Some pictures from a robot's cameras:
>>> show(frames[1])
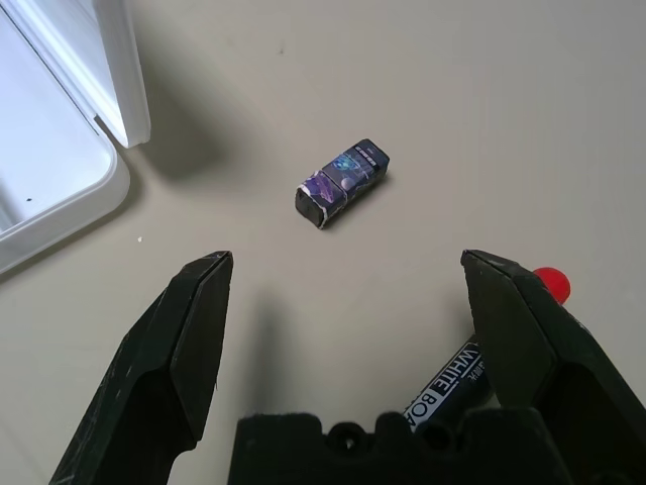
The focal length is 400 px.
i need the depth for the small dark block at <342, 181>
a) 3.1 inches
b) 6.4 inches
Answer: b
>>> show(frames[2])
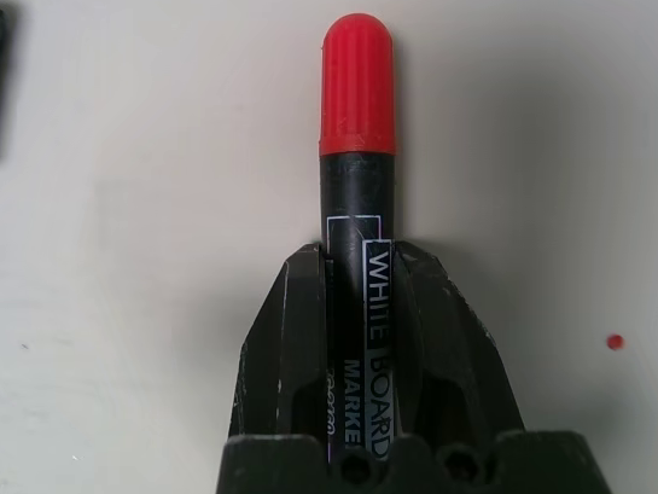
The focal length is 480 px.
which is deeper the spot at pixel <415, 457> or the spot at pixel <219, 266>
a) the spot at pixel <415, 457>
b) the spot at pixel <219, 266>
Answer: b
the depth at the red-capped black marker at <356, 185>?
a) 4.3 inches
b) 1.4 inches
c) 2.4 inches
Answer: a
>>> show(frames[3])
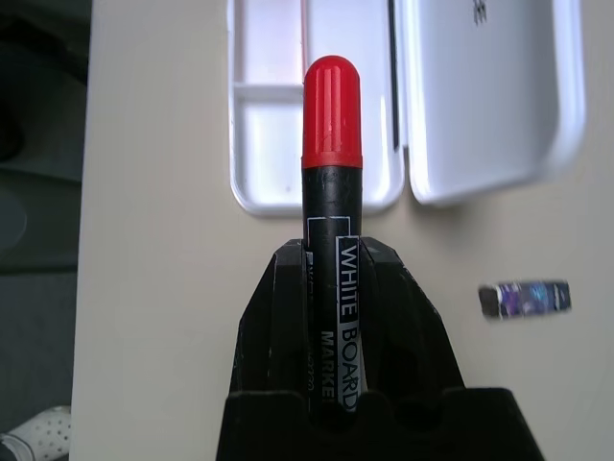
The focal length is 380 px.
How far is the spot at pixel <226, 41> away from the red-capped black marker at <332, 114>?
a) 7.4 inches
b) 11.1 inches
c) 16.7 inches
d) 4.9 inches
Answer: d
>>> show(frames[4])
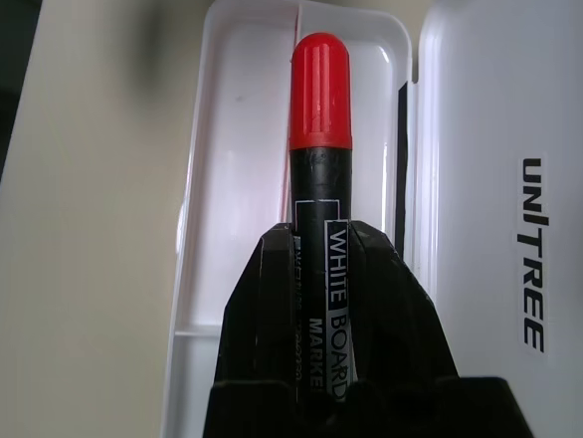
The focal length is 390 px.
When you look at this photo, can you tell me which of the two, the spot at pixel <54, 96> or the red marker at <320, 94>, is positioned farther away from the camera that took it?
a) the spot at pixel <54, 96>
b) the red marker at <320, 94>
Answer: a
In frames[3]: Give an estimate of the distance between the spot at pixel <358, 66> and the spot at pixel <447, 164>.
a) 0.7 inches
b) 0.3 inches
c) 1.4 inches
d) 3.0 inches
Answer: d
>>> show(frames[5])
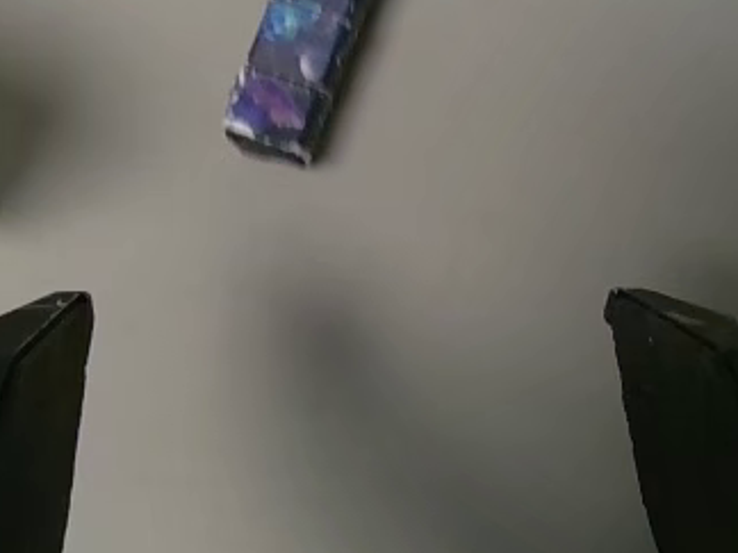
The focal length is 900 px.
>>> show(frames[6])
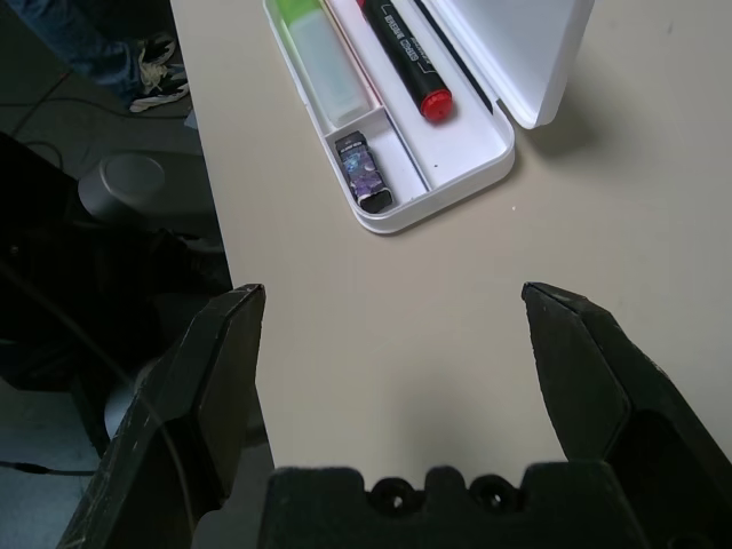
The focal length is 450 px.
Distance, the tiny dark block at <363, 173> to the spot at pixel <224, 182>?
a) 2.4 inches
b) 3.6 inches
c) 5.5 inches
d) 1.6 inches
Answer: b
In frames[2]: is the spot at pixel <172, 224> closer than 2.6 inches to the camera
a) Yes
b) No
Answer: b
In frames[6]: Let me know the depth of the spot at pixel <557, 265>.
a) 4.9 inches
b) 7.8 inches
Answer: b
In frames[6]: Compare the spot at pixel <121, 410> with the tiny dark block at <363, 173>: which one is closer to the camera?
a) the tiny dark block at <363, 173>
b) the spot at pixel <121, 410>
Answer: a
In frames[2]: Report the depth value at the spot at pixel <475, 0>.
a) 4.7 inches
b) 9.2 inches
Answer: a
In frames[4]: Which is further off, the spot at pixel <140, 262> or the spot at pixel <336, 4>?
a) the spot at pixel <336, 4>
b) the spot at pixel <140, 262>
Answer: a
